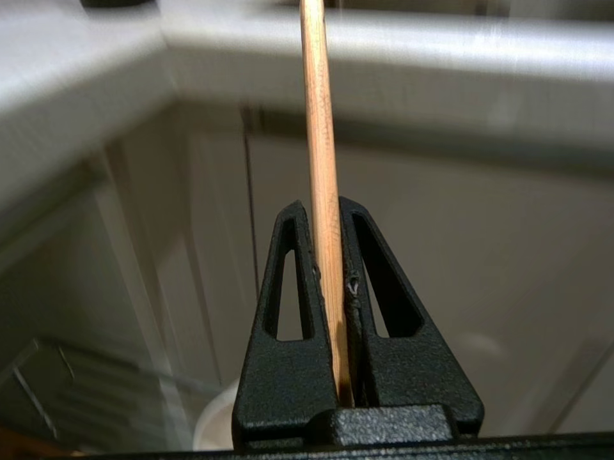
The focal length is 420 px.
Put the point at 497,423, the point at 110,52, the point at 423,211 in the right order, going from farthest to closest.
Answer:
1. the point at 497,423
2. the point at 423,211
3. the point at 110,52

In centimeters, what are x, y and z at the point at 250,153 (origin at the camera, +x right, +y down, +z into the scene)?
(-4.7, -6.3, 34.0)

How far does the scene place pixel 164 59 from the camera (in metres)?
0.273

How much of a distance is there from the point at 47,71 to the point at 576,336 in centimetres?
42.4

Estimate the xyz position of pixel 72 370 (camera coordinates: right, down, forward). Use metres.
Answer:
(-0.251, 0.150, 0.436)

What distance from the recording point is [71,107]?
0.212 meters

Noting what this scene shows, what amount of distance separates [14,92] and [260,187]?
198 mm

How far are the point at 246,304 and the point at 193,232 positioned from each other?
108 millimetres

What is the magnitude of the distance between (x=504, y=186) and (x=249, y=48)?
0.649 ft

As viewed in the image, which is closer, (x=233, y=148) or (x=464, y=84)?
(x=464, y=84)

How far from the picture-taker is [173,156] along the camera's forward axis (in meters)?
0.364

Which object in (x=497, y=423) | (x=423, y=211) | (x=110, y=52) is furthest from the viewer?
(x=497, y=423)

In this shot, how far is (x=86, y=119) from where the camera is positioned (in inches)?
8.87

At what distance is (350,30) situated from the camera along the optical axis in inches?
9.88

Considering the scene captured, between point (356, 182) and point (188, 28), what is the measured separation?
160 millimetres

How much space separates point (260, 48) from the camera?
25.5 cm

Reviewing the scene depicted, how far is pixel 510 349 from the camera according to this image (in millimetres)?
391

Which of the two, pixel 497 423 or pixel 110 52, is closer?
pixel 110 52

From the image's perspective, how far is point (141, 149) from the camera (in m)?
0.329

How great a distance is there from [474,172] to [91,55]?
25.2 centimetres

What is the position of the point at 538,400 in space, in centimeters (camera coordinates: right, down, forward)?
(22.9, 16.9, 41.5)

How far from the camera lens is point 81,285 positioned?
1.234 feet

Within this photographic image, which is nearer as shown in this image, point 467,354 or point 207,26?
point 207,26
